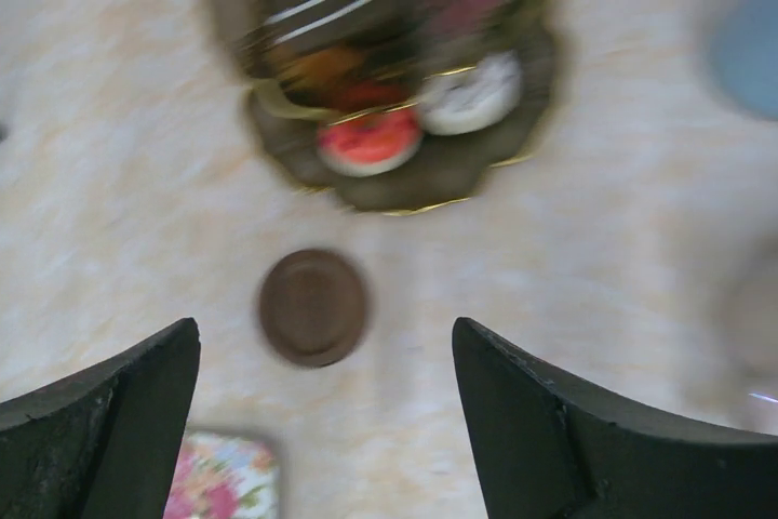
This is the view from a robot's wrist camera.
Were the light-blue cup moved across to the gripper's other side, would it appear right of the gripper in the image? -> no
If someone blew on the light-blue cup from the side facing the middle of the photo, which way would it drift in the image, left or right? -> right
